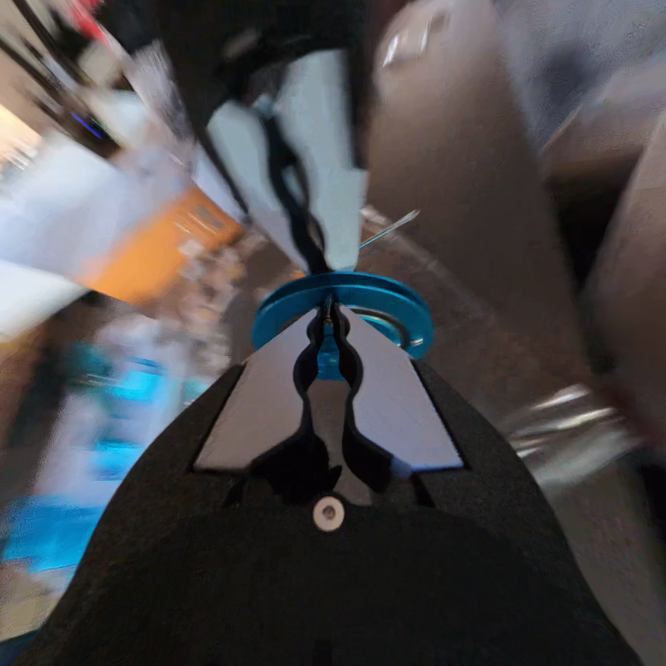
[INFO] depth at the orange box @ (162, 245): 42.4 centimeters
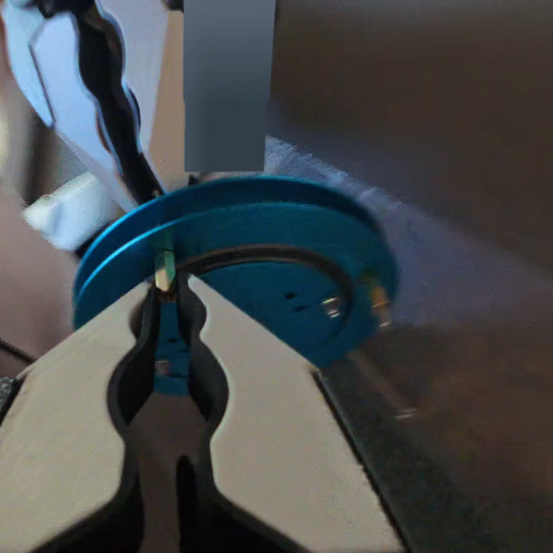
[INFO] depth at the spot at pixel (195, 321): 11.3 centimeters
